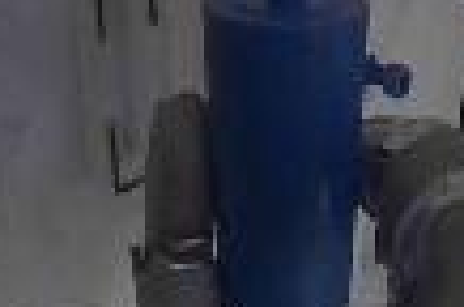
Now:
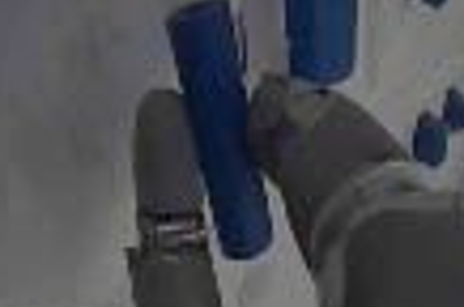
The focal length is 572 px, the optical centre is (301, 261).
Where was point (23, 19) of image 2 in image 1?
out of view
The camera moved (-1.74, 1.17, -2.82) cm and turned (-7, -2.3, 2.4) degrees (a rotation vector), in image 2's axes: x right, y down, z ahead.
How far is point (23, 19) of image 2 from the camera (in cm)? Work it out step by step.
In image 1: out of view, so can't triangulate
Estimated depth ≈ 13.9 cm
